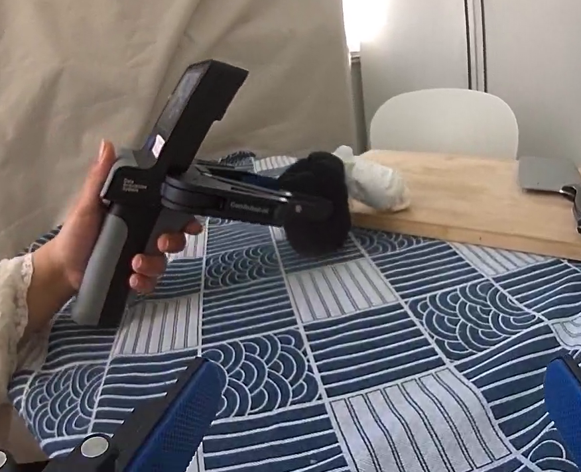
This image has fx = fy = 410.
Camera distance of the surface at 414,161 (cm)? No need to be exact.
It's about 55 cm away.

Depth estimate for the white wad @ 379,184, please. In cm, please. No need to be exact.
About 36 cm from the camera.

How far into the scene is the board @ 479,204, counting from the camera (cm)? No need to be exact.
That's 38 cm.

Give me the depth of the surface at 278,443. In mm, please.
I'd estimate 187 mm.

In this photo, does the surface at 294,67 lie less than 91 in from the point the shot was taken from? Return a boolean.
true

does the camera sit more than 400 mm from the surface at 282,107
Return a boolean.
true

